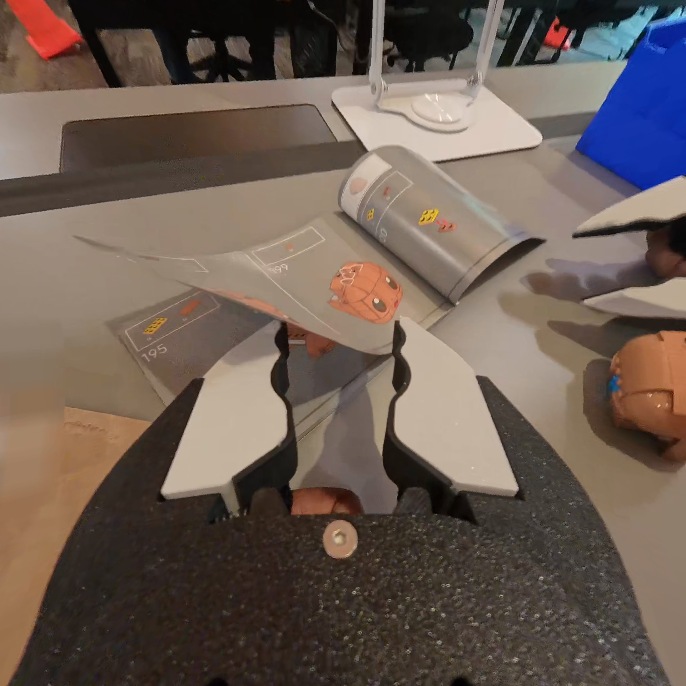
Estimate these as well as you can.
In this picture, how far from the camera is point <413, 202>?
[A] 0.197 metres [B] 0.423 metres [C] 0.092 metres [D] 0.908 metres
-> A
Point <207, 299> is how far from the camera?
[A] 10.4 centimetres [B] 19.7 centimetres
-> B
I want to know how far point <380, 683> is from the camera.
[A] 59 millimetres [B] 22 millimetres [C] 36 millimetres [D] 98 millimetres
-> C
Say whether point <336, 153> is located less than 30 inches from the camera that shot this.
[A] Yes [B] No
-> A
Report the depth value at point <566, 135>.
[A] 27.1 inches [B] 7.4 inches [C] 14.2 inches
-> C
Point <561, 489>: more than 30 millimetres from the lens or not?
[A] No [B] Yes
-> B
